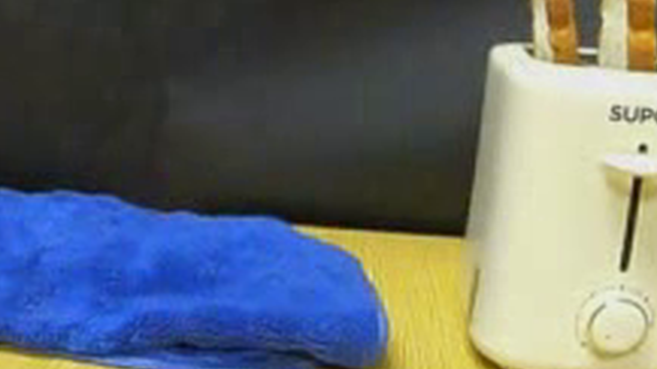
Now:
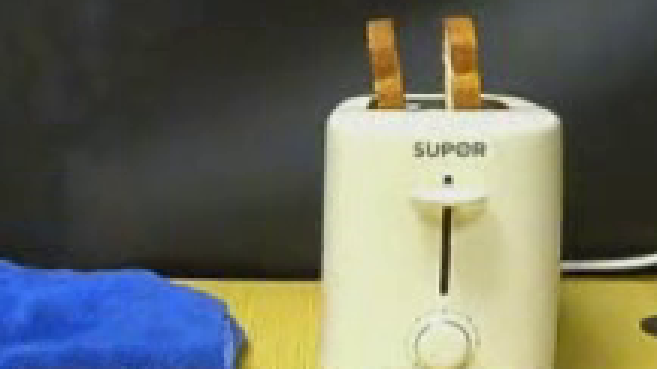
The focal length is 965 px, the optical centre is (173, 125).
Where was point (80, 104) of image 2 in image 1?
[193, 31]
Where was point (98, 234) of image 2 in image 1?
[199, 169]
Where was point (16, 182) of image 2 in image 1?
[115, 111]
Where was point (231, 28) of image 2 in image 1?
out of view
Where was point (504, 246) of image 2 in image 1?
out of view
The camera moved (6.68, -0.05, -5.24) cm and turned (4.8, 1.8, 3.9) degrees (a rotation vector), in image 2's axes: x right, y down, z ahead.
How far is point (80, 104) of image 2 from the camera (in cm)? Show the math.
In image 1: (193, 31)
Lens distortion: too large to triangulate
Depth ≈ 81.1 cm
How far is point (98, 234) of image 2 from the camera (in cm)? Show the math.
In image 1: (199, 169)
Lens distortion: too large to triangulate
Depth ≈ 83.1 cm
